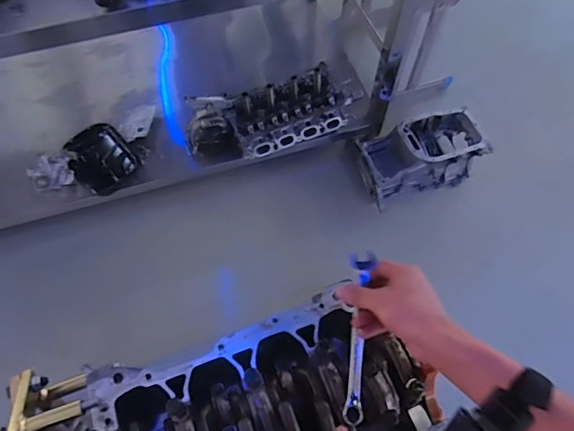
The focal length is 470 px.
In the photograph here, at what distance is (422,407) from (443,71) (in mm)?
1951

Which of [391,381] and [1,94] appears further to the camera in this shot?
[1,94]

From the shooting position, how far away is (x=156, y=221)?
1890 millimetres

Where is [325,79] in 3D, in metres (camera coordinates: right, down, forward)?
(0.130, -0.464, 1.596)

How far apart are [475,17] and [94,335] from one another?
2.083m

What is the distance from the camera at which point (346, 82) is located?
1.631 m

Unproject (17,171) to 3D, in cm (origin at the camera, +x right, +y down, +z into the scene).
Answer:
(-102.9, -16.8, 178.9)

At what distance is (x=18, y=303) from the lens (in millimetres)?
1632

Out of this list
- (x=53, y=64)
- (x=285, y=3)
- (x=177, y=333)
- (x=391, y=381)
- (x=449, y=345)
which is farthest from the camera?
(x=285, y=3)

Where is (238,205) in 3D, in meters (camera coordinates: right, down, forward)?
(-0.201, -0.040, 1.947)

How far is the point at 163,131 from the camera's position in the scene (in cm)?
165.7

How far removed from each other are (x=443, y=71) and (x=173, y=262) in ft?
4.949

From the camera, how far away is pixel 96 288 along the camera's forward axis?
180.5 cm

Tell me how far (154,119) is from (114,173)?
23.6 centimetres

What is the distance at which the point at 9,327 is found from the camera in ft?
5.277

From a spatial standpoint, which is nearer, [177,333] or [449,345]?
[449,345]

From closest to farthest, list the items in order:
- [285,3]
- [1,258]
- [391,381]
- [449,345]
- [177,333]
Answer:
[449,345], [391,381], [1,258], [177,333], [285,3]

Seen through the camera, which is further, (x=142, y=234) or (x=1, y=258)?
(x=142, y=234)

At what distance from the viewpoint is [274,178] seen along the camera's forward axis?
189.5 cm

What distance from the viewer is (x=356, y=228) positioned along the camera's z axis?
1.892m

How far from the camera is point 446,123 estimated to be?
164.7cm

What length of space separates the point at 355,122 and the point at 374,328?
1251 mm

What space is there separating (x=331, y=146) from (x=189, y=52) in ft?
2.331
